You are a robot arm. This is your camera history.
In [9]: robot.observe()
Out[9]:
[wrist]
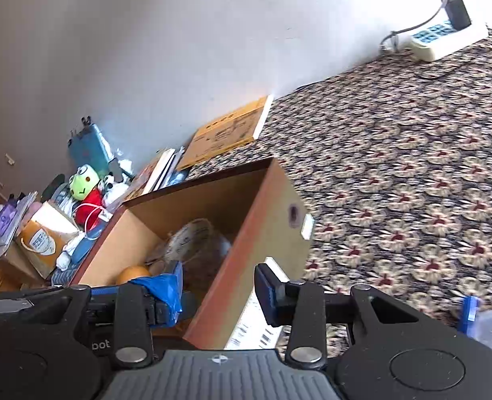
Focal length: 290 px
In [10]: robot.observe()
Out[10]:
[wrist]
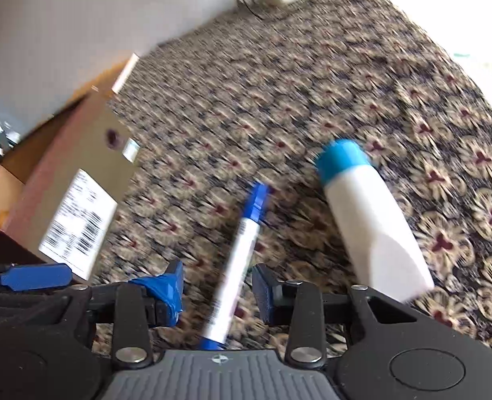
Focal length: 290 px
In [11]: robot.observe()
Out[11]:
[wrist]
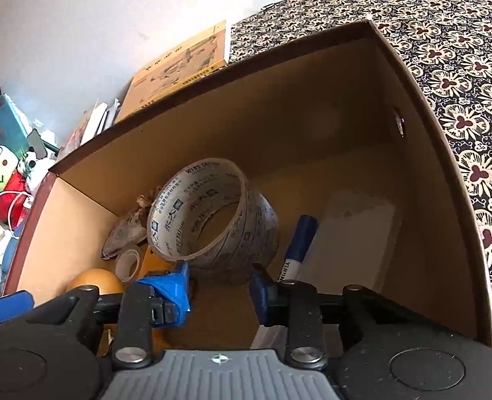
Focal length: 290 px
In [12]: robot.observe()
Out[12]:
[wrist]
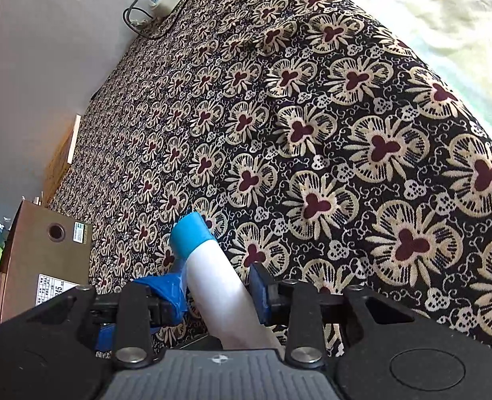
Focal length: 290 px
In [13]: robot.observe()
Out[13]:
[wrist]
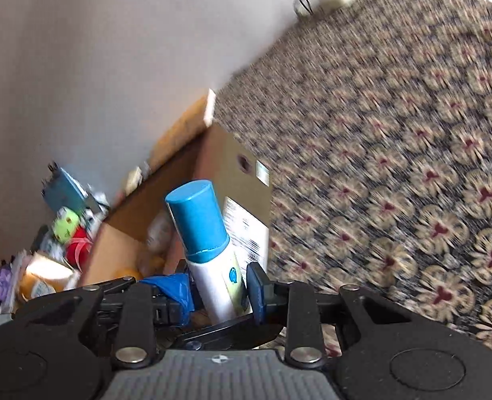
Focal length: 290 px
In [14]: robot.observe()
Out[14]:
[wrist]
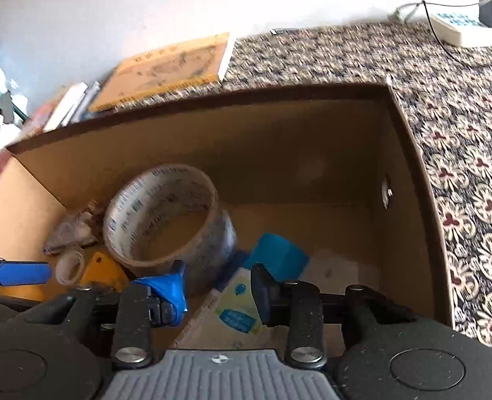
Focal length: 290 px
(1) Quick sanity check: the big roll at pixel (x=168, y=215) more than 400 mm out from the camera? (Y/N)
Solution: N
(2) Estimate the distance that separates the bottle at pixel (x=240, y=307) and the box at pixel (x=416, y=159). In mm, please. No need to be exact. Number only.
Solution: 128
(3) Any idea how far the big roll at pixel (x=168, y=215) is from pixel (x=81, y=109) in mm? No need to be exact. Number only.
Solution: 423
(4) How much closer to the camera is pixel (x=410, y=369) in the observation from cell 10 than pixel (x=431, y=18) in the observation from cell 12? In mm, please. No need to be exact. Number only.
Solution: 194
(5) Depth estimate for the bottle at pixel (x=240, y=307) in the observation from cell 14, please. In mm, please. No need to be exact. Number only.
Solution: 174
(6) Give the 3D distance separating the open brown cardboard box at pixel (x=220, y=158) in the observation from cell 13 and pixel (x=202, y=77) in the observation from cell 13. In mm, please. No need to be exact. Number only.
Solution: 524
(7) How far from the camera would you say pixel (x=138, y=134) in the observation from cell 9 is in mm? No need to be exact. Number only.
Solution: 948
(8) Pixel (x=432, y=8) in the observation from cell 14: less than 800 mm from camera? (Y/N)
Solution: Y
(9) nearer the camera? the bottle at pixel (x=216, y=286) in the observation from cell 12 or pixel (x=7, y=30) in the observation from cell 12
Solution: bottle at pixel (x=216, y=286) in the observation from cell 12
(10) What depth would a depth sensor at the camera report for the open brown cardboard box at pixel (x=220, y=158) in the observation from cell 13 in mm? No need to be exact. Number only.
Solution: 270
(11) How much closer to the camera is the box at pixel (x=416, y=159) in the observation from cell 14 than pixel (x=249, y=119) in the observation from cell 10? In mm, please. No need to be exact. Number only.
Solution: 204
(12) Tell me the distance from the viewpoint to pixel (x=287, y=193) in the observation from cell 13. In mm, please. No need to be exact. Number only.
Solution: 337
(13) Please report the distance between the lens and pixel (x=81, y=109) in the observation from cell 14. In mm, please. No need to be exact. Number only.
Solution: 514
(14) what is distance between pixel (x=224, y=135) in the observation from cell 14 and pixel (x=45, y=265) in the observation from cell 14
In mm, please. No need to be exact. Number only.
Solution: 174
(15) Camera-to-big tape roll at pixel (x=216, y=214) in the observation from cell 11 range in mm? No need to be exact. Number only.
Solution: 261
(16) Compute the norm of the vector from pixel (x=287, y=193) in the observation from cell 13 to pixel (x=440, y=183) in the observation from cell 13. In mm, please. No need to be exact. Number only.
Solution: 174
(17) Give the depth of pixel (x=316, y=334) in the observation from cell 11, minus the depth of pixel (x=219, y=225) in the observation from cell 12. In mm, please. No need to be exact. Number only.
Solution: -138
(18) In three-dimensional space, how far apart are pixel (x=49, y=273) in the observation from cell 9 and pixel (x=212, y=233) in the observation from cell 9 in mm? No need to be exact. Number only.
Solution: 881
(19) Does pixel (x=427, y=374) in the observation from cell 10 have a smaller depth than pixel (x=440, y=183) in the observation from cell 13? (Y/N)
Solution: Y
